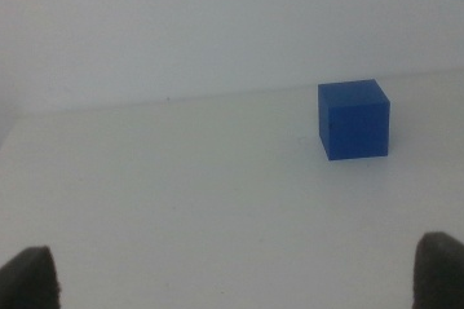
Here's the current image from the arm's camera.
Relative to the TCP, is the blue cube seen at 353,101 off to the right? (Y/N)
Y.
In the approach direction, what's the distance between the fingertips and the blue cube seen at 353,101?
35.5 centimetres.
